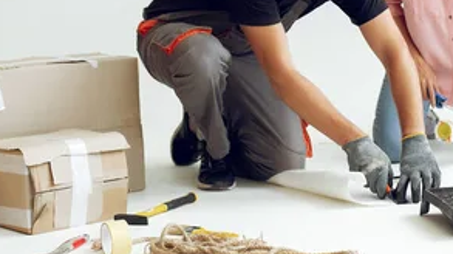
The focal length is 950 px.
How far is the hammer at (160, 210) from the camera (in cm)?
269.5
